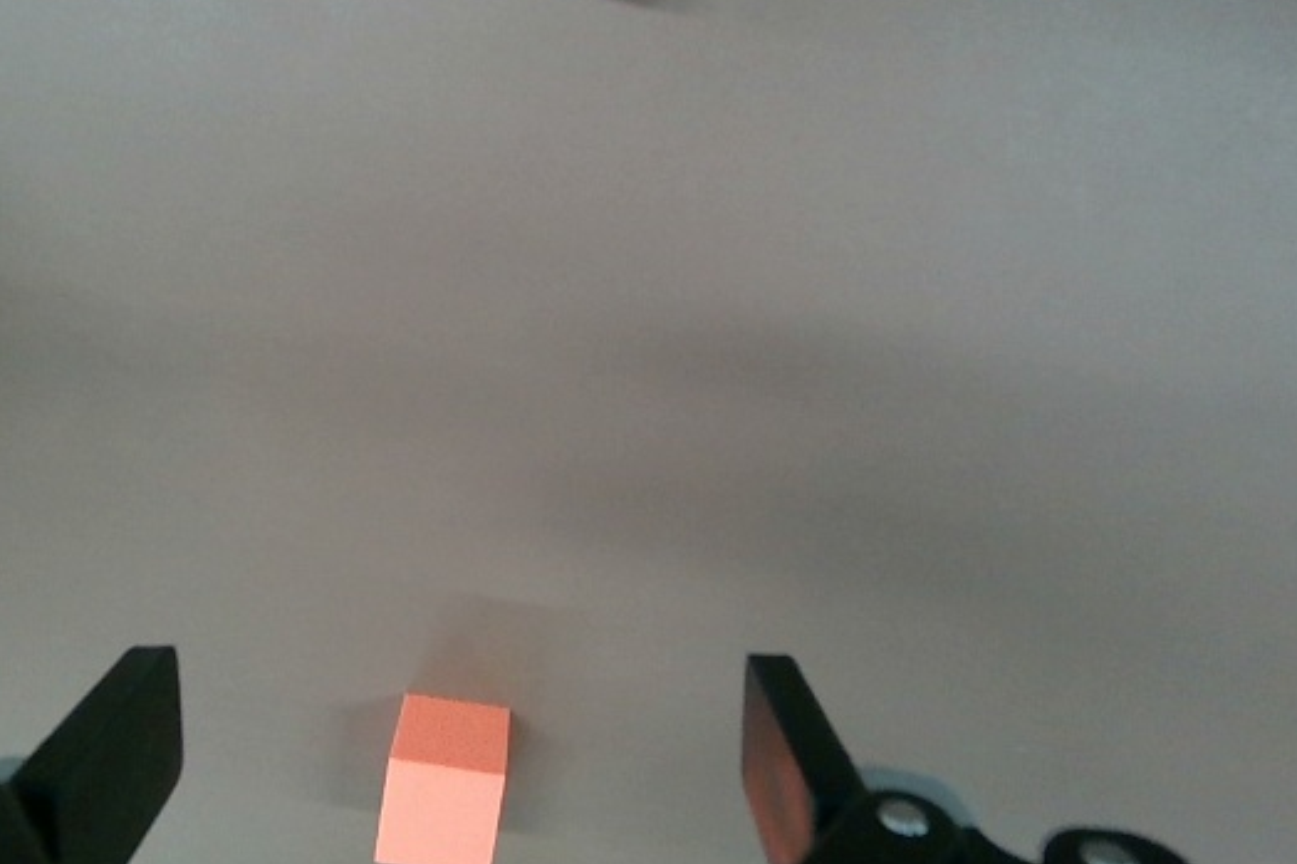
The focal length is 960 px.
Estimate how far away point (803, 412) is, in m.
0.499
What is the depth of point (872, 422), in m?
0.501
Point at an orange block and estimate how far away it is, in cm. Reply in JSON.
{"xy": [446, 753], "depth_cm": 49.7}
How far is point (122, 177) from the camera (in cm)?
47.2
